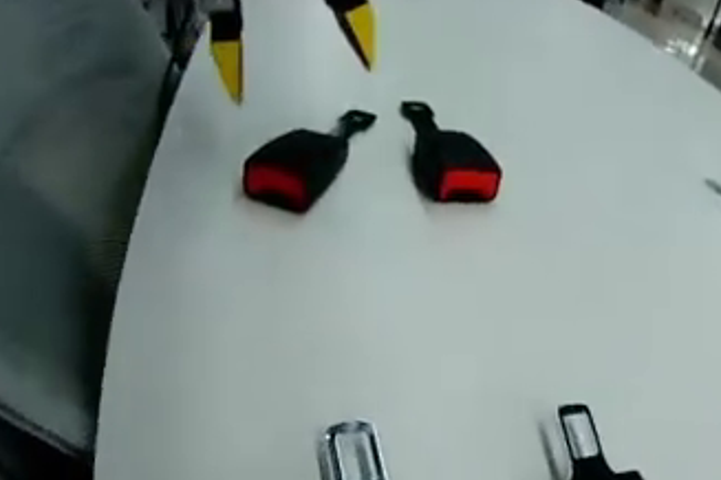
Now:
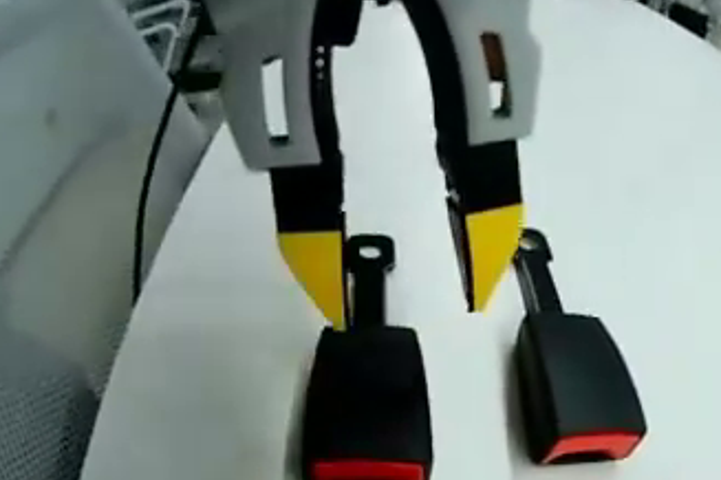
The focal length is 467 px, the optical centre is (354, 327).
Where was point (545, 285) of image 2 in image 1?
[430, 126]
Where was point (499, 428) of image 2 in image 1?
[412, 191]
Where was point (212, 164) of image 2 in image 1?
[190, 81]
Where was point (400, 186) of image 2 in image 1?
[328, 85]
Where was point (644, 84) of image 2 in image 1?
[519, 30]
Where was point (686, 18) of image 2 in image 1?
out of view
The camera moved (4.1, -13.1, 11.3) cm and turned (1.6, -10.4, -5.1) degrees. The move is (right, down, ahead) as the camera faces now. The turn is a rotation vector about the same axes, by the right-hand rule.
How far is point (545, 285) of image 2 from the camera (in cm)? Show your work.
Match in image 1: (430, 126)
Lens distortion: too large to triangulate
Estimated depth ≈ 24.6 cm
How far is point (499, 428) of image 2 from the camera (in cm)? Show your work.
Match in image 1: (412, 191)
Lens distortion: too large to triangulate
Estimated depth ≈ 20.2 cm
